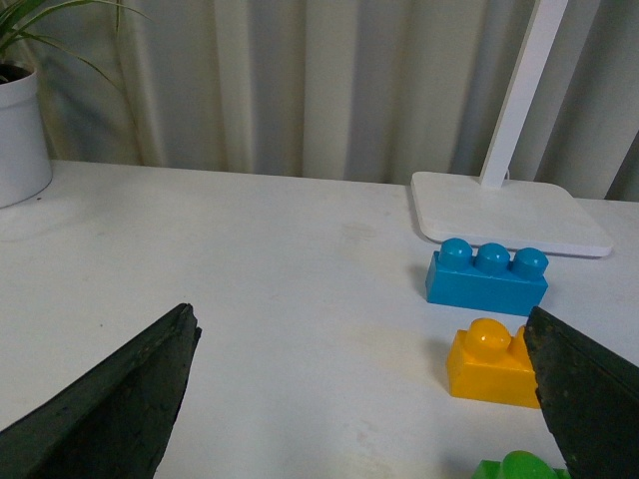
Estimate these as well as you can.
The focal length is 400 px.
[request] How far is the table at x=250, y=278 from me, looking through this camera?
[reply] Approximately 38.4 centimetres.
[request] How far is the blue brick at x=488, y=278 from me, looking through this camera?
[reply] Approximately 34.1 centimetres.
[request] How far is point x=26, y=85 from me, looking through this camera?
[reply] Approximately 44.0 centimetres.
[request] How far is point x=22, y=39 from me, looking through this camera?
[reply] Approximately 49.5 centimetres.
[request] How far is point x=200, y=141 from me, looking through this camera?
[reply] Approximately 62.6 centimetres.
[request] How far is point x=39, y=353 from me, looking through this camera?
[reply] Approximately 29.8 centimetres.
